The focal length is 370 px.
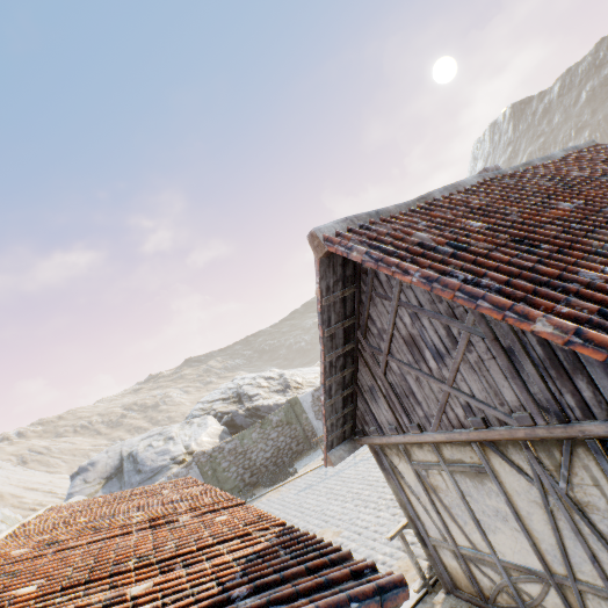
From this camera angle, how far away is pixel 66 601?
3.30m

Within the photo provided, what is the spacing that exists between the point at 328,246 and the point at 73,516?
8.58 meters

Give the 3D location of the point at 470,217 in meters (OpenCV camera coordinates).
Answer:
(2.05, -1.06, 4.64)

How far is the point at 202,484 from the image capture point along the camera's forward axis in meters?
10.1

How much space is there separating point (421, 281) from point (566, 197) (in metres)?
3.21

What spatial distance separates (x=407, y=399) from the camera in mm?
5161

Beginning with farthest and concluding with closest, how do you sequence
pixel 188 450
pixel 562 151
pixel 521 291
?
pixel 188 450
pixel 562 151
pixel 521 291

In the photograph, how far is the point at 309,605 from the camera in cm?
238

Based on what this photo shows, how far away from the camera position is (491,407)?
13.2 ft

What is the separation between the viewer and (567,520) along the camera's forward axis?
403 centimetres

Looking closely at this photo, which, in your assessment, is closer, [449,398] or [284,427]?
[449,398]

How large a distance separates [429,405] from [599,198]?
3479 millimetres

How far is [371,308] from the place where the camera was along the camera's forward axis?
5099 mm

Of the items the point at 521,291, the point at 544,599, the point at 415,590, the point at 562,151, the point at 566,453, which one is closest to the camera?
the point at 521,291

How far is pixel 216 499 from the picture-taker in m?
7.04

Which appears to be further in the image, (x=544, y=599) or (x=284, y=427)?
(x=284, y=427)

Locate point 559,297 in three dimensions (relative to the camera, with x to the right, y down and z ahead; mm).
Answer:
(1961, -44, 2878)

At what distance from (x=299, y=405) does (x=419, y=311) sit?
19.7 metres

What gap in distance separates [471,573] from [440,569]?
0.80m

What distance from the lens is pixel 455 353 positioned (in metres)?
4.17

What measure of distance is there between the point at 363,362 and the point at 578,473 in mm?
2780

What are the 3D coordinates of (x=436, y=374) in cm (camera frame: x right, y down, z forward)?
(162, 87, 455)

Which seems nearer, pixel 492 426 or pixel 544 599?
pixel 492 426
